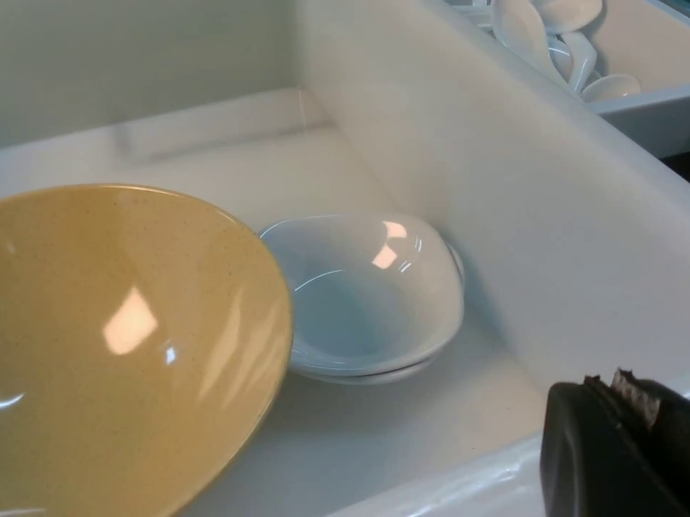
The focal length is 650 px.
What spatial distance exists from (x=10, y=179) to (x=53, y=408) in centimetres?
25.9

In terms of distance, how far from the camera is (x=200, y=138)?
1.844ft

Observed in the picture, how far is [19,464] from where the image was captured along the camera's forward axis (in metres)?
0.317

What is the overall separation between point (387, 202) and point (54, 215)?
0.778ft

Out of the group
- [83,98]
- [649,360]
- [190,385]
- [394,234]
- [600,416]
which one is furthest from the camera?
[83,98]

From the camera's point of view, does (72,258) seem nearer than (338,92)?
Yes

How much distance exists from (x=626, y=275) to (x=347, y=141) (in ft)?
1.025

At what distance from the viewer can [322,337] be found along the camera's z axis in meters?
0.397

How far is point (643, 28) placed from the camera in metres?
0.561

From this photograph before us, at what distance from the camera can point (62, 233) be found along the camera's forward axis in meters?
0.359

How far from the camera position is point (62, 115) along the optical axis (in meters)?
0.554

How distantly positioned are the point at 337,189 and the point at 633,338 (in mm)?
273

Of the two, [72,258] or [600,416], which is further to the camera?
[72,258]

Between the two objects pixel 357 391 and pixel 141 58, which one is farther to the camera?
pixel 141 58

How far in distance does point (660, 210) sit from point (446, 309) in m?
0.165

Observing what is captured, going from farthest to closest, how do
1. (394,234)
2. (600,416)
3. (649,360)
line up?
(394,234)
(649,360)
(600,416)

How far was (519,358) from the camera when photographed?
0.385 meters

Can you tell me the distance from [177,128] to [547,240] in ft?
1.190

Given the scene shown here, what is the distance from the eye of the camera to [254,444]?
35.0 centimetres

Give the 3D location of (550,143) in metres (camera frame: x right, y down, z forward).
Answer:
(0.100, -0.056, 0.314)

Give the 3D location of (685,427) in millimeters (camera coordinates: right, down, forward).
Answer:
(48, 24, 91)

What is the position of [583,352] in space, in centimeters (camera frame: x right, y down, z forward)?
(12.1, 4.8, 32.8)

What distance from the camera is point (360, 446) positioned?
34.7 cm
